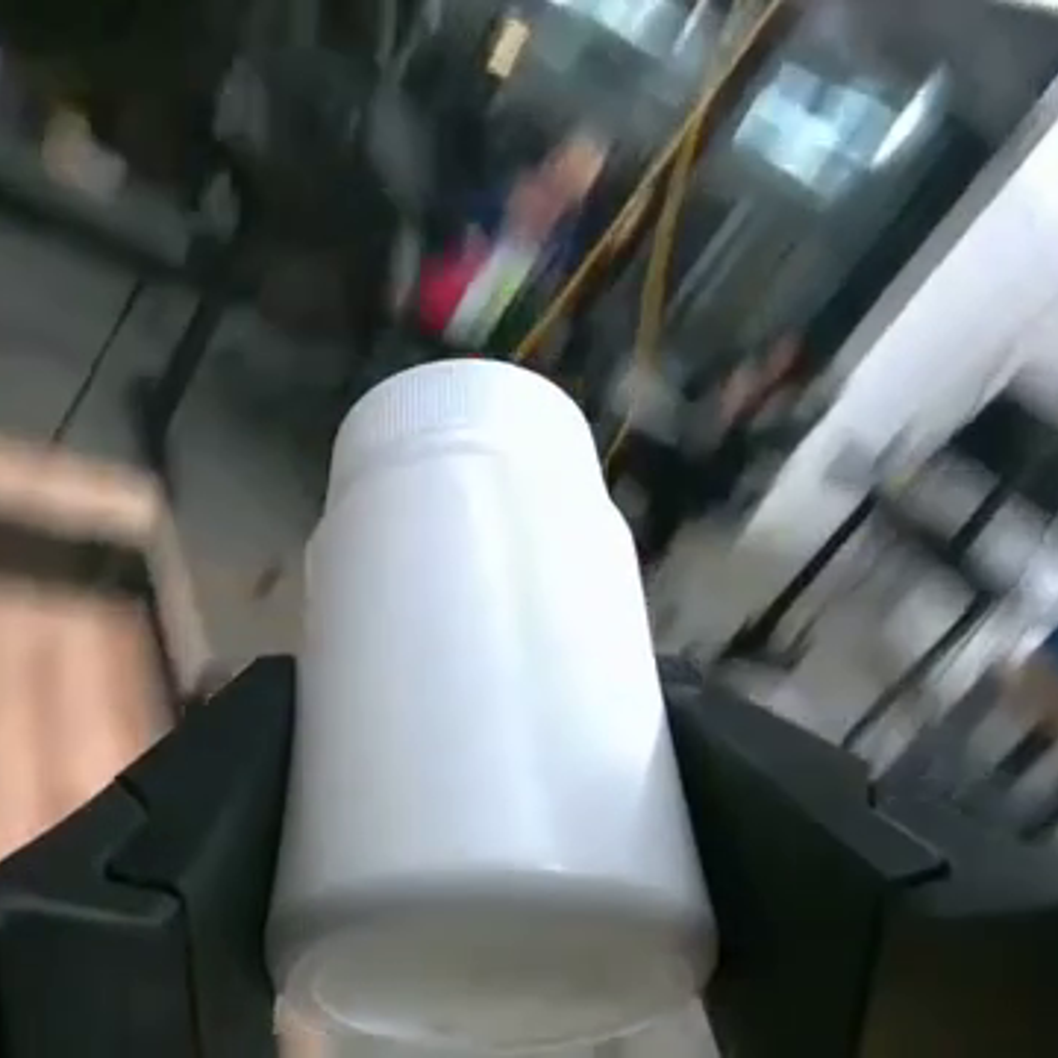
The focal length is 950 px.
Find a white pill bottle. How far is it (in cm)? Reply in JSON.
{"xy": [486, 912], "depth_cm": 7.0}
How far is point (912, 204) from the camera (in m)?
3.79
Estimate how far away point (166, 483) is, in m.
2.75
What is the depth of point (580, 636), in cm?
8.4
